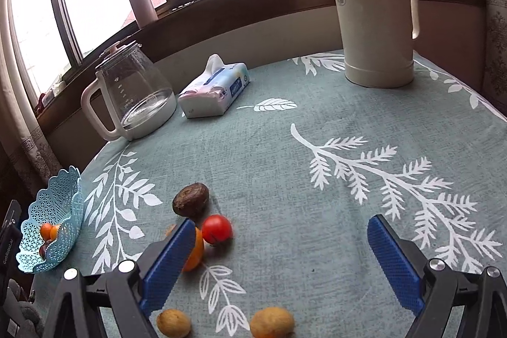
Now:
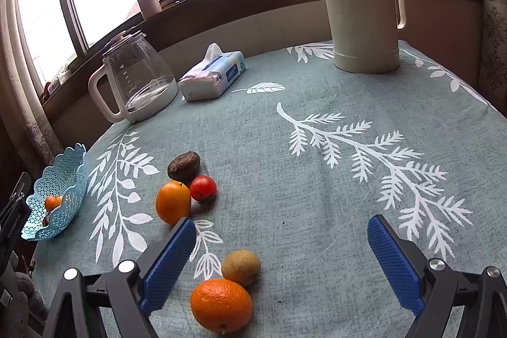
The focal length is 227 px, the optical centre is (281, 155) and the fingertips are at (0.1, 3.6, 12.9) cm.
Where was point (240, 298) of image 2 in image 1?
out of view
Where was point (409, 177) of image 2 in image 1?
[442, 211]
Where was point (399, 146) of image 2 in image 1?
[429, 175]
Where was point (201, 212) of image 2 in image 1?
[216, 256]
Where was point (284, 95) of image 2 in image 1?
[297, 114]
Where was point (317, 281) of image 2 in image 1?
[355, 332]
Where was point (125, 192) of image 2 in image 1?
[126, 224]
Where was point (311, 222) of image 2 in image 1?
[345, 269]
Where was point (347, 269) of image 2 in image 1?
[385, 317]
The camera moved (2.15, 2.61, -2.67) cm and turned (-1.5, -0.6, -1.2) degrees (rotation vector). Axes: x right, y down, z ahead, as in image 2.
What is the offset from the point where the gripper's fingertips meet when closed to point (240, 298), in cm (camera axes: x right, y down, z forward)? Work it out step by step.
In image 1: out of view, so can't triangulate
Depth ≈ 11.4 cm
Right of the camera ≈ -2.4 cm
Down from the camera ≈ 8.6 cm
Offset = (right, down, depth) - fingertips = (-2.4, 8.6, 11.4) - (0.1, 3.6, 12.9) = (-2.5, 5.0, -1.5) cm
Between the fingers? no
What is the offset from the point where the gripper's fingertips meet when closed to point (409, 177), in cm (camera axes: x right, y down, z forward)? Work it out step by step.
In image 1: (442, 211)
Lens distortion: too large to triangulate
Depth ≈ 17.4 cm
Right of the camera ≈ 11.1 cm
Down from the camera ≈ 1.9 cm
Offset = (right, down, depth) - fingertips = (11.1, 1.9, 17.4) - (0.1, 3.6, 12.9) = (11.0, -1.7, 4.5) cm
Between the fingers? no
